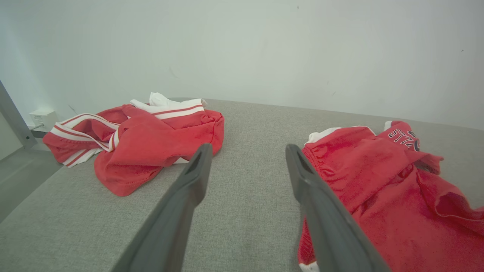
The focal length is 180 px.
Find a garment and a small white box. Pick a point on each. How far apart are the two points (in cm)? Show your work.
Garment: at (146, 137), depth ≈ 23.3 cm
Small white box: at (44, 116), depth ≈ 71.2 cm
Offset across the image ≈ 70.6 cm
Depth offset = 71.2 - 23.3 = 47.9 cm
Distance = √(offset across the image² + depth offset²) = √(70.6² + 47.9²) = 85.3 cm
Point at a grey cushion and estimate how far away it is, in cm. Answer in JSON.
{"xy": [68, 231], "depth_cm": 18.9}
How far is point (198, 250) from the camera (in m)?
0.182
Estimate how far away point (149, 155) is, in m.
0.222
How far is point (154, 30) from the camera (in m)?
0.574
